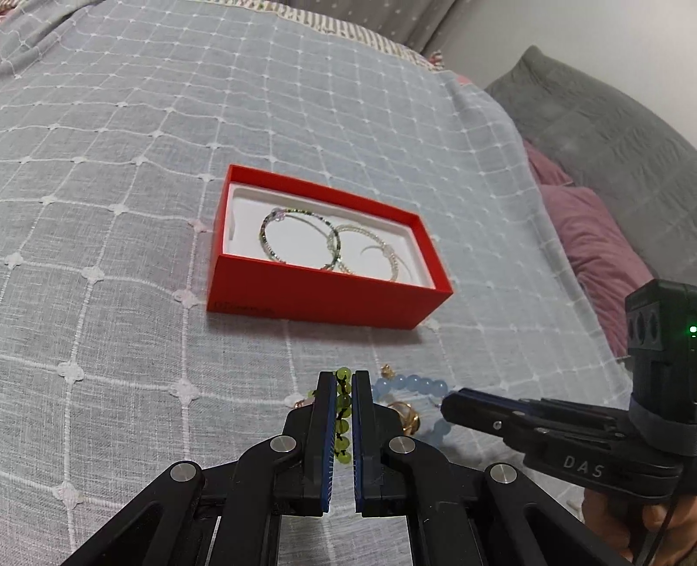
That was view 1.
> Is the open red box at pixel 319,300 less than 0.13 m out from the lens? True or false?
false
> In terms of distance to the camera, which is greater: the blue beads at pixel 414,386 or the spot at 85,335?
the blue beads at pixel 414,386
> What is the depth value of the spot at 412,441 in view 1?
roughly 0.081 m
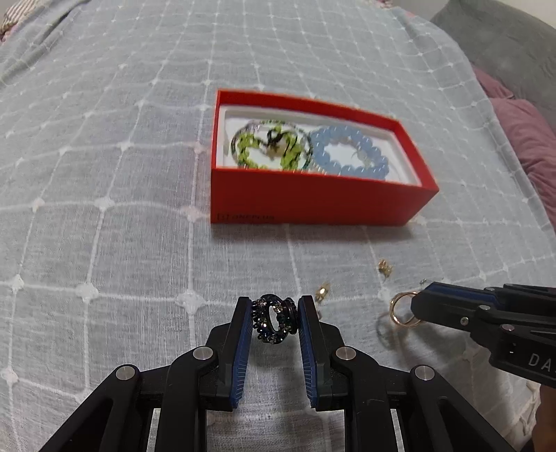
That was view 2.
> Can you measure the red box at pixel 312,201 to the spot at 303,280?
roughly 0.055 m
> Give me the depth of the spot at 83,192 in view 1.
roughly 0.196 m
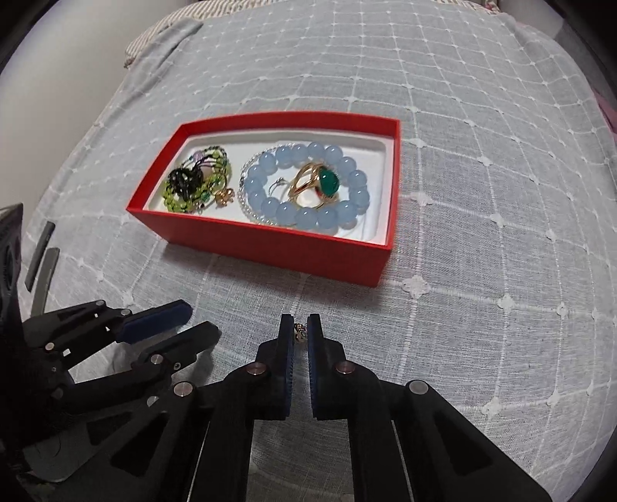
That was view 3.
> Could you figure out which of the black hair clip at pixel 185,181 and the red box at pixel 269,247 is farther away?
the black hair clip
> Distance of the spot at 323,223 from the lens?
roughly 0.123 m
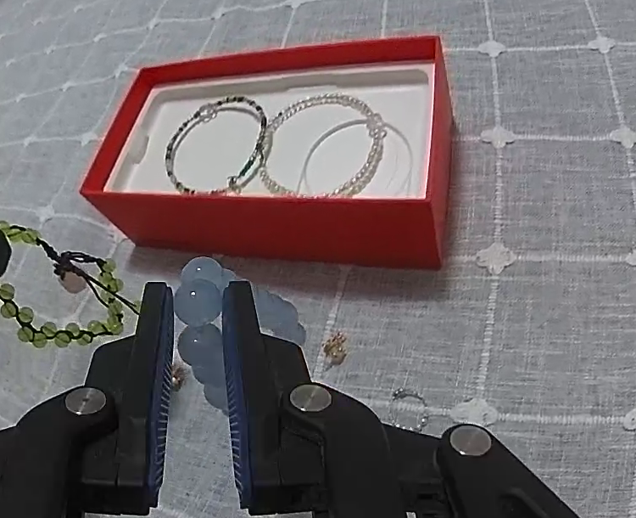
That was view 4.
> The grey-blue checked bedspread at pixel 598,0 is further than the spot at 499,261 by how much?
roughly 0.054 m
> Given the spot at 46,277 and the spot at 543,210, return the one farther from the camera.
the spot at 46,277
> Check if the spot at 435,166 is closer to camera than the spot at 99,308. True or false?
true
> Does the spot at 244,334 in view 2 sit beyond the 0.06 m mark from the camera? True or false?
true
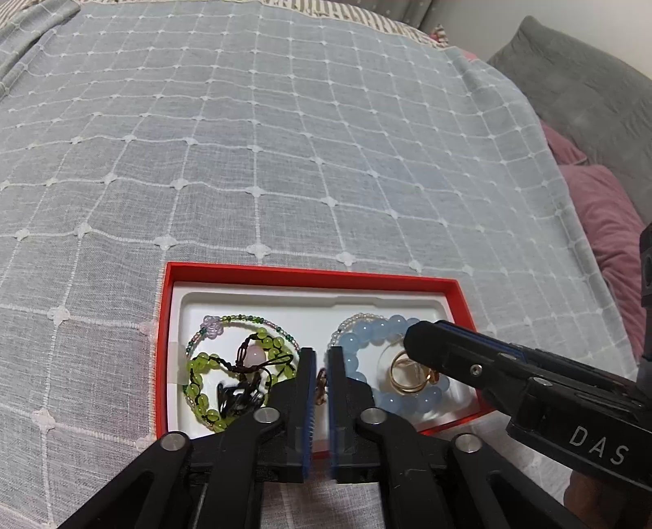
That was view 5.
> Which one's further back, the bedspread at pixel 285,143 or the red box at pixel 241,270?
the bedspread
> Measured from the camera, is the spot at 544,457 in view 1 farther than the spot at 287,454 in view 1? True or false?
true
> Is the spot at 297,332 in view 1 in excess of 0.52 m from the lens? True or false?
false
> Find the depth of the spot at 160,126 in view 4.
roughly 0.285 m
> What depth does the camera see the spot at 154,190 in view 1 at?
roughly 0.237 m
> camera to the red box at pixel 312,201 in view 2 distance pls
roughly 0.177 m
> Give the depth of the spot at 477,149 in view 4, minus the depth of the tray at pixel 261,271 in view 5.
0.112 m
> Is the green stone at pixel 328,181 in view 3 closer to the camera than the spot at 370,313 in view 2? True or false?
true
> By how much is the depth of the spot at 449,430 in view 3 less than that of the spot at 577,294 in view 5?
0.323 m
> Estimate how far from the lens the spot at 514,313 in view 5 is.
roughly 0.286 m
